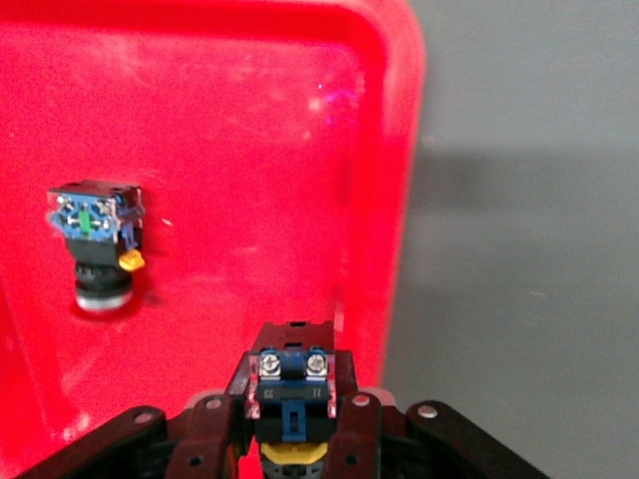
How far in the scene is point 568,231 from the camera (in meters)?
0.21

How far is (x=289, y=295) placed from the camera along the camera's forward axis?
0.23 meters

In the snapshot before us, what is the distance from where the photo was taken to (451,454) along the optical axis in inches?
3.69

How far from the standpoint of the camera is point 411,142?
0.20 m

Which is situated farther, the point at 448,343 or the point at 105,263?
the point at 448,343

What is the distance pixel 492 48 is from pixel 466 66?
0.01 metres

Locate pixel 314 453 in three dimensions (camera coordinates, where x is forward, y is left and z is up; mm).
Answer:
(121, 3, -66)

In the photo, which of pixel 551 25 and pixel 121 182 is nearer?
pixel 551 25

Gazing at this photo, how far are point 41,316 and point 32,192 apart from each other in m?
0.09

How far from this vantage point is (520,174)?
20.3cm

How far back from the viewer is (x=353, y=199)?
0.21 m

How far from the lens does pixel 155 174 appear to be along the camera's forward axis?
0.694 ft

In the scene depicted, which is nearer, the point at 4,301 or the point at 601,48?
the point at 601,48

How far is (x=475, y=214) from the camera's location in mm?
212

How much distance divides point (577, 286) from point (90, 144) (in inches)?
11.30

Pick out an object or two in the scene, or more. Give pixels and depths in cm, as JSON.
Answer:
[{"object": "button", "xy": [291, 391], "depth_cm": 11.8}]

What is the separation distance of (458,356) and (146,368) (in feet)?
0.69

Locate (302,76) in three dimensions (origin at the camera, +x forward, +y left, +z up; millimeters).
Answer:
(189, 10, 82)
